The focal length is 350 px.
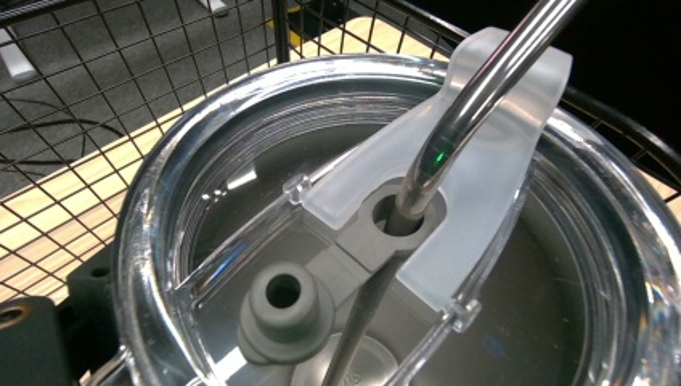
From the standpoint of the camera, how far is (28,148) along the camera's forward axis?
1.044 metres

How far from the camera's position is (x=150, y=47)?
1.334 m

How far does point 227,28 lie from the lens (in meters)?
1.429

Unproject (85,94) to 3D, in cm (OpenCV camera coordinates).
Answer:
(-86.7, -33.8, 117.6)

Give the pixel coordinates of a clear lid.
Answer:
(199, 185)

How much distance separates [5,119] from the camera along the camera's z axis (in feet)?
3.596

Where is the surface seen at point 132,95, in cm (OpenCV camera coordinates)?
(-71.7, -33.6, 119.3)

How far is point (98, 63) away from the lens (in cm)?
126.4

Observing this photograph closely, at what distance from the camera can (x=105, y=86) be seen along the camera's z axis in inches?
47.31

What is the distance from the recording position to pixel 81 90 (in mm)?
1185

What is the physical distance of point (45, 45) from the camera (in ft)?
4.240
